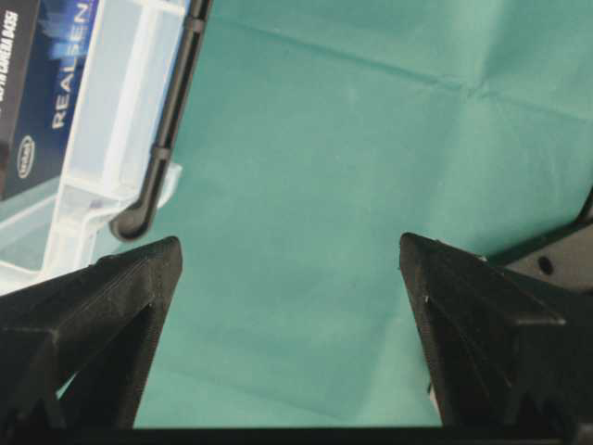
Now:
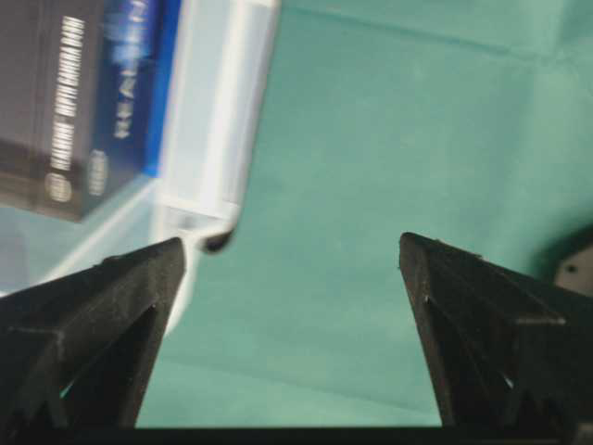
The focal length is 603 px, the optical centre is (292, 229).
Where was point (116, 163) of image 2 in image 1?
[49, 151]
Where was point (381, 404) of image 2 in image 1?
[303, 410]
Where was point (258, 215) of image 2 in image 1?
[196, 216]
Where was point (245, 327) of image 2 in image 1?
[176, 324]
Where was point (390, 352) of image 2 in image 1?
[314, 360]
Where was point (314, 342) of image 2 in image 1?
[242, 344]
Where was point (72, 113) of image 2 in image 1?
[1, 98]
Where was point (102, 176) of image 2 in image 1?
[27, 160]
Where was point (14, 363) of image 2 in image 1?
on the gripper
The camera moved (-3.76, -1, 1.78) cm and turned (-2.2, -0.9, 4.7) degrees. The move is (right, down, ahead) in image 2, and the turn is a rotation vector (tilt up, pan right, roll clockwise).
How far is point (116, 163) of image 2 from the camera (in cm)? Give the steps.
Same point in image 1: (49, 151)
Lens distortion: small
Without the rotation = (49, 151) rotated by (2.2, 0.9, -4.7) degrees = (52, 148)
Disparity in x = 52 - 116 = -64 px
Pixels from centre = 52 - 292 = -240 px
Depth = (focal length * move right - pixels from centre * move ahead) / disparity = (603 * (-3.76) - (-240) * 1.78) / (-64) = (-2267.28 - (-427.2)) / (-64) = -1840.08 / (-64) = 28.8 cm
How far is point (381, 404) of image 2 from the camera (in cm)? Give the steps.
Same point in image 1: (303, 410)
Lens distortion: small
Without the rotation = (303, 410) rotated by (2.2, 0.9, -4.7) degrees = (326, 383)
Disparity in x = 326 - 381 = -55 px
Pixels from centre = 326 - 292 = 34 px
Depth = (focal length * move right - pixels from centre * move ahead) / disparity = (603 * (-3.76) - 34 * 1.78) / (-55) = (-2267.28 - 60.52) / (-55) = -2327.8 / (-55) = 42.3 cm
